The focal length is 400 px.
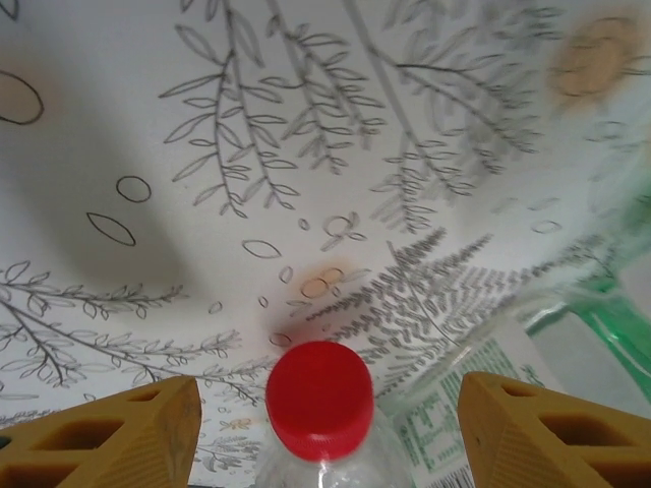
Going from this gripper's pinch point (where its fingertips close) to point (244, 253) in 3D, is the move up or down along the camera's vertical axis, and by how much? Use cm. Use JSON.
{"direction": "up", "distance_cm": 3.3}

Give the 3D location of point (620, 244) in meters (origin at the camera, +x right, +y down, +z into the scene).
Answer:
(0.115, 0.000, 0.152)

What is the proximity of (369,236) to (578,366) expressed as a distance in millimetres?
129

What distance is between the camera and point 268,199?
0.278ft

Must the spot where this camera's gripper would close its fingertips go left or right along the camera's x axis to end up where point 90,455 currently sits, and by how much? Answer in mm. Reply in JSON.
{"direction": "left", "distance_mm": 36}

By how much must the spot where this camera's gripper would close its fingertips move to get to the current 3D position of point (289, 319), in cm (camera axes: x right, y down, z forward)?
(-1.2, -1.2, 2.9)

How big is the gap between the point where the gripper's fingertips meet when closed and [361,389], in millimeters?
22

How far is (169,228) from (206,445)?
0.138m

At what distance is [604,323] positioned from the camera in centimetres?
16.8

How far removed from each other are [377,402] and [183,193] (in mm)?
166

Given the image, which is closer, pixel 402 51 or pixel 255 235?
pixel 402 51

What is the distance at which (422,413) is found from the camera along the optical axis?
7.48 inches

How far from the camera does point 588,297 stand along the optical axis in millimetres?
173

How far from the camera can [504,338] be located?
0.518ft

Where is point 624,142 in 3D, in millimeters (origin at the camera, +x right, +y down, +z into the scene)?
(81, -27, 106)

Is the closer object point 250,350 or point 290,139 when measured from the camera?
point 290,139

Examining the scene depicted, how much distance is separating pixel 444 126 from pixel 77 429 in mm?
91

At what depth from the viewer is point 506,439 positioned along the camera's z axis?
2.78 inches

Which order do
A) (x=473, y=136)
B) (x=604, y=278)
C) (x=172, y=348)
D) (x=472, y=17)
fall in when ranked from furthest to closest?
(x=604, y=278) > (x=172, y=348) > (x=473, y=136) > (x=472, y=17)

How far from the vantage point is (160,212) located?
79 mm

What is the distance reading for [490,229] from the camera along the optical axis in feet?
0.387

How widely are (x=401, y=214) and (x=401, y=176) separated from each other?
0.013 m

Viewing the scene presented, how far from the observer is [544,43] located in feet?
0.249

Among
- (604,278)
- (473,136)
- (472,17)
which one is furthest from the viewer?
(604,278)

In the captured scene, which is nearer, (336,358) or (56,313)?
(56,313)

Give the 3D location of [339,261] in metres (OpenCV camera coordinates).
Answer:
(0.005, 0.005, 0.108)

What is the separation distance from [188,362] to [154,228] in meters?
0.058
